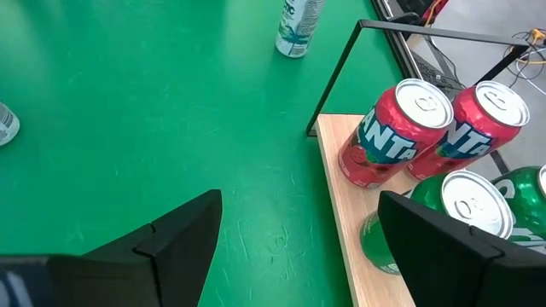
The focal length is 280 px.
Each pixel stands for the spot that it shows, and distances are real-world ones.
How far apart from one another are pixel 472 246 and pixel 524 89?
9.365 feet

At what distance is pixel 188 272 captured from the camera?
75 mm

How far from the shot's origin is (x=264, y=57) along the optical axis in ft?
1.535

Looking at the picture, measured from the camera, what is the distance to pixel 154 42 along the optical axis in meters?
0.435

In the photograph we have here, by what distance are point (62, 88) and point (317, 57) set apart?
392 millimetres

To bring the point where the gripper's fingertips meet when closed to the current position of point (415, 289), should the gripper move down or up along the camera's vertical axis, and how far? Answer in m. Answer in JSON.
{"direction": "down", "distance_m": 0.022}

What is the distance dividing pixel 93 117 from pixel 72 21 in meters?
0.189

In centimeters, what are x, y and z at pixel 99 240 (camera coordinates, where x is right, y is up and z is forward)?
(-18.4, -8.8, 28.5)

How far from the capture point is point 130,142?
34.4cm

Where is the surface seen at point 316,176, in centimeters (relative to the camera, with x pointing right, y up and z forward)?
(5.4, -2.9, 37.6)

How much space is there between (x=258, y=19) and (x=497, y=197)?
0.468m

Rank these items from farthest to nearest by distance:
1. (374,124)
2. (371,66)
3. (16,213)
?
(371,66) → (16,213) → (374,124)

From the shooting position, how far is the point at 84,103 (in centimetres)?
35.8

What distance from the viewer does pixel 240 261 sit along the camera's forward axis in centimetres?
30.3

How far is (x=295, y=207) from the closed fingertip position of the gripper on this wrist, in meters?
0.243

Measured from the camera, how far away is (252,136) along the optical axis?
0.385 m

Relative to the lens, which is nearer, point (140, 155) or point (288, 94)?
point (140, 155)

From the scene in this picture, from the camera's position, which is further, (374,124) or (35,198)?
(35,198)

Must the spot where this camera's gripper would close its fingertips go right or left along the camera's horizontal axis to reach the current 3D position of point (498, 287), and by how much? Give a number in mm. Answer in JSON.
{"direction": "right", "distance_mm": 35}

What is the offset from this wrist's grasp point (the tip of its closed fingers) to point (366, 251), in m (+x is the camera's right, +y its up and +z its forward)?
(0.079, -0.077, 0.163)

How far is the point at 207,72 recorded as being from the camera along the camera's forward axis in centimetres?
42.6

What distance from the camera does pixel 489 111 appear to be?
253 millimetres

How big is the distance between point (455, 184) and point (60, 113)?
434mm

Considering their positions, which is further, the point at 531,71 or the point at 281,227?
the point at 531,71

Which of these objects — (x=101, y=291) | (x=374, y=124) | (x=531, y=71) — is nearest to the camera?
(x=101, y=291)

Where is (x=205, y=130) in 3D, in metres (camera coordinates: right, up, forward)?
(-0.096, 0.033, 0.374)

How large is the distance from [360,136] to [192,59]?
0.973ft
